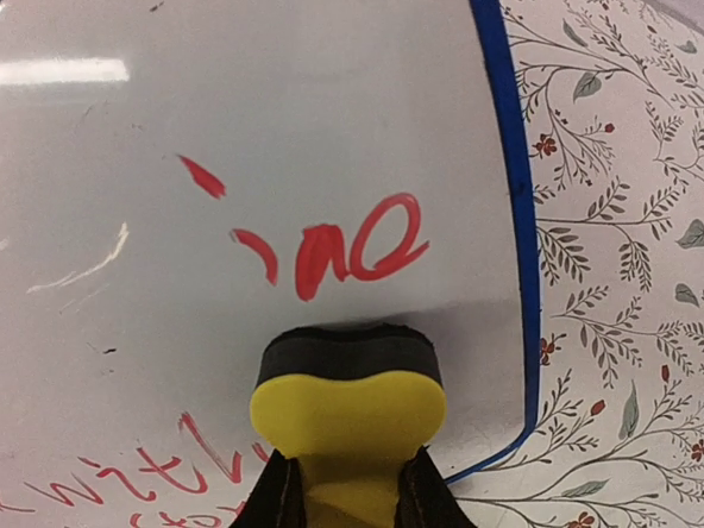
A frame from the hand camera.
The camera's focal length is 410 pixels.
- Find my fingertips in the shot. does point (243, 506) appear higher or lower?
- lower
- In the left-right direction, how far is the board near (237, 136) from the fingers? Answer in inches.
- 0.7 inches to the left
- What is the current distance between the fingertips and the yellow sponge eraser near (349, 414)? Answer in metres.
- 0.029 metres
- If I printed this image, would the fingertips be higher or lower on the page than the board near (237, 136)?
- lower
